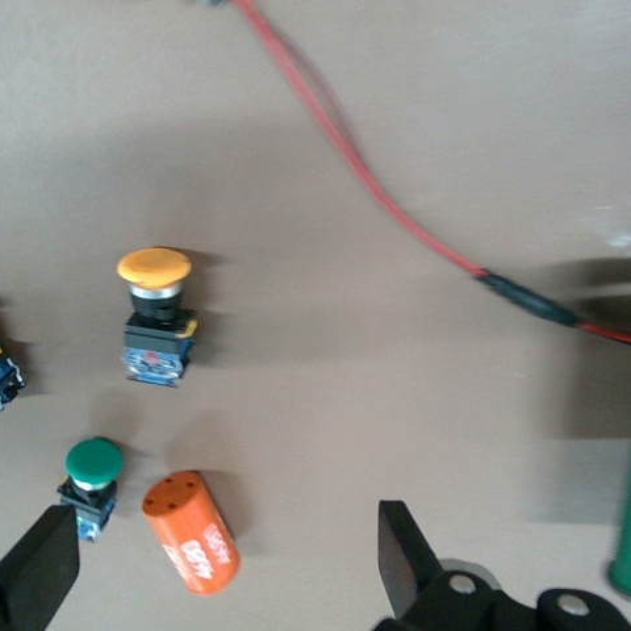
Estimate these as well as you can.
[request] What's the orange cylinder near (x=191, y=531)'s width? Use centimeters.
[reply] I'd estimate 4.5 cm.
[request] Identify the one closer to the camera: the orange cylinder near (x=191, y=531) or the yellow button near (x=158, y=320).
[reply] That would be the yellow button.
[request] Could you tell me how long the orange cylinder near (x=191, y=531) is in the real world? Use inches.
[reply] Probably 3.6 in.
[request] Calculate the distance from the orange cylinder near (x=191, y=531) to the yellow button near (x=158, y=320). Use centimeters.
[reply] It comes to 15.9 cm.
